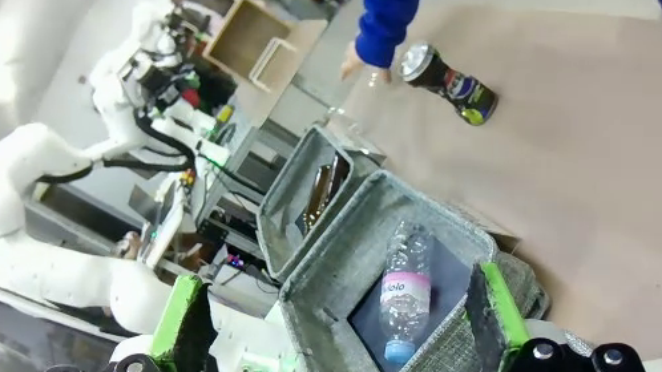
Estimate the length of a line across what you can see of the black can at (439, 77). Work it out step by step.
Physical size ≈ 14.0 cm
Opposite edges: (404, 54), (492, 112)
Apparent size = √((492 - 404)² + (112 - 54)²) = 105 px
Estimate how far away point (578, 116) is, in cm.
47.8
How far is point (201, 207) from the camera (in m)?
2.137
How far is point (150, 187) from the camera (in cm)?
283.8
